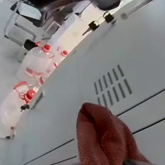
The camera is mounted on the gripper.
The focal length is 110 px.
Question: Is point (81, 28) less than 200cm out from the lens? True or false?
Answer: true

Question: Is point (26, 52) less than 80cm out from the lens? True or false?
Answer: false

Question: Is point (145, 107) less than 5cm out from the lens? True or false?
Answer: false

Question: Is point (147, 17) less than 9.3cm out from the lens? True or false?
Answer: false

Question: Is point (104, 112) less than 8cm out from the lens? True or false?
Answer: false

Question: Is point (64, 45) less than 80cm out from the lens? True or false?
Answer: false

